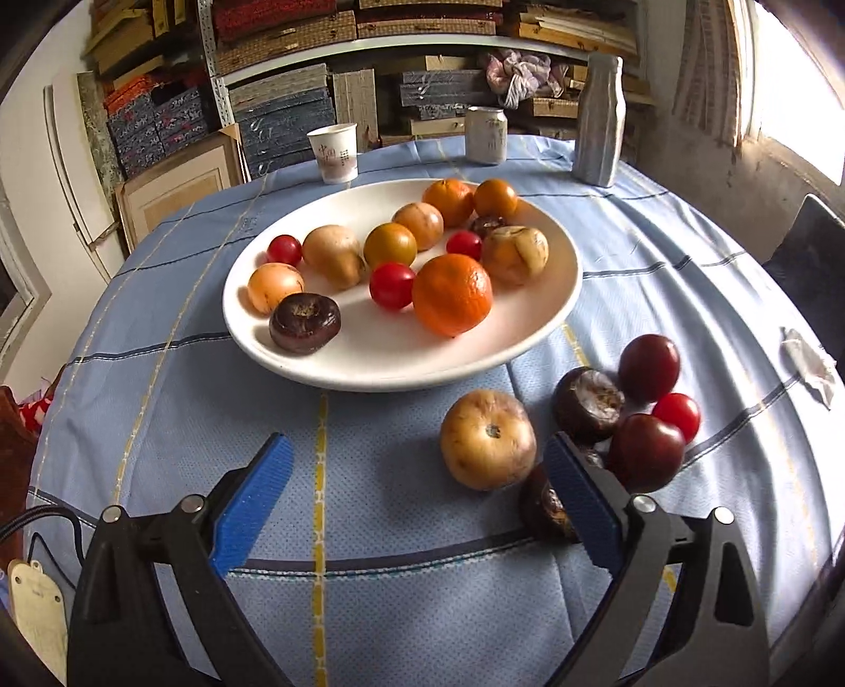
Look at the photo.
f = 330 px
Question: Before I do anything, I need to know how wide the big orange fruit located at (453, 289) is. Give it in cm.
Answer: I'd estimate 4.4 cm.

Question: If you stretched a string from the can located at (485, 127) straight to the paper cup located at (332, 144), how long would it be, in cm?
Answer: Just about 21.7 cm.

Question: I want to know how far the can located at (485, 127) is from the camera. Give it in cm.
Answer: About 38.2 cm.

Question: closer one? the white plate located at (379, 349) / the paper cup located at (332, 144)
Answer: Should be the white plate.

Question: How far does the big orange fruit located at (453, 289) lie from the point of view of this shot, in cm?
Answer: Somewhere near 16.4 cm.

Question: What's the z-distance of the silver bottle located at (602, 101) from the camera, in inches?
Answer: Depth: 11.4 in.

